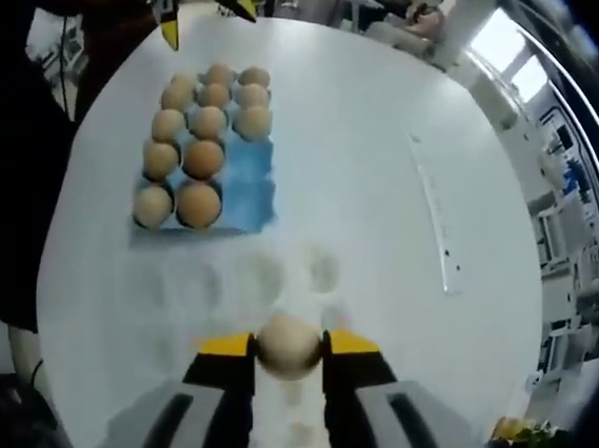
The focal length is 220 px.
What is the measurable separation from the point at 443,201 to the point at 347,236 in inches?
7.70

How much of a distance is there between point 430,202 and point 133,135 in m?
0.43

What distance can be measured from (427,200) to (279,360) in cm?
29.8

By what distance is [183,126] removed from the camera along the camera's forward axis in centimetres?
19.5

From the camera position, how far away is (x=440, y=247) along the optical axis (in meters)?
0.27

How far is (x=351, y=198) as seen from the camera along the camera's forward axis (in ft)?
0.83

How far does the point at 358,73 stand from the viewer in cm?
37.8

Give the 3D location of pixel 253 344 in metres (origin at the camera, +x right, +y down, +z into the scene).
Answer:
(-0.023, 0.061, 0.099)

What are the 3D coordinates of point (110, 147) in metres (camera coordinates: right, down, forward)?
(-0.255, -0.106, 0.205)

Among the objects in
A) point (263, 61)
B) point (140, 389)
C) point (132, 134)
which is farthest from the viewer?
point (263, 61)

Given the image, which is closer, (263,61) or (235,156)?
(235,156)

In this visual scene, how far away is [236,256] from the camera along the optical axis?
6.88 inches

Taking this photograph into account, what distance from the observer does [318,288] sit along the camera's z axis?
0.18m

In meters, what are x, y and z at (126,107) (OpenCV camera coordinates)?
(-0.268, -0.186, 0.232)

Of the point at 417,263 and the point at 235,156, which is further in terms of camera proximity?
the point at 417,263

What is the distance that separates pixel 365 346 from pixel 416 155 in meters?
0.33

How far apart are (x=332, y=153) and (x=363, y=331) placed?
215 millimetres

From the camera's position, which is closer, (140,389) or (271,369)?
(271,369)

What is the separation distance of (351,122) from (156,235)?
11.65 inches

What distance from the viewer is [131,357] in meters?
0.14

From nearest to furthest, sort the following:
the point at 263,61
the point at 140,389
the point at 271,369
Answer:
the point at 271,369 → the point at 140,389 → the point at 263,61

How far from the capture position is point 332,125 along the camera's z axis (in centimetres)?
29.2

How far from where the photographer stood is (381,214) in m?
0.26
